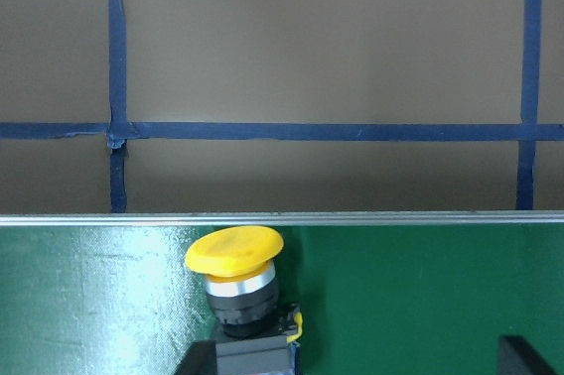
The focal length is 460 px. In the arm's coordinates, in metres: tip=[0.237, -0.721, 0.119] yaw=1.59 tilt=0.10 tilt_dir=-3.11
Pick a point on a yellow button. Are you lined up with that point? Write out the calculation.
Yellow button: pixel (232, 251)
Where the gripper would land: (346, 305)
Error right in the image ~ -0.049 m
Error up in the image ~ 0.028 m
Image right, in the arm's axes = (cos(yaw), sin(yaw)) = (cos(1.59), sin(1.59)) = (-0.019, 1.000)
Image up, in the arm's axes = (-sin(yaw), cos(yaw)) = (-1.000, -0.019)
Move = error right * image right + error up * image up = -0.049 * (-0.019, 1.000) + 0.028 * (-1.000, -0.019) = (-0.027, -0.050) m
Goal = tip + move = (0.237, -0.721) + (-0.027, -0.050) = (0.210, -0.771) m
Length of the move = sqrt((-0.027)**2 + (-0.050)**2) = 0.057 m
Lined up (within 0.02 m)? 0.057 >= 0.02, so no
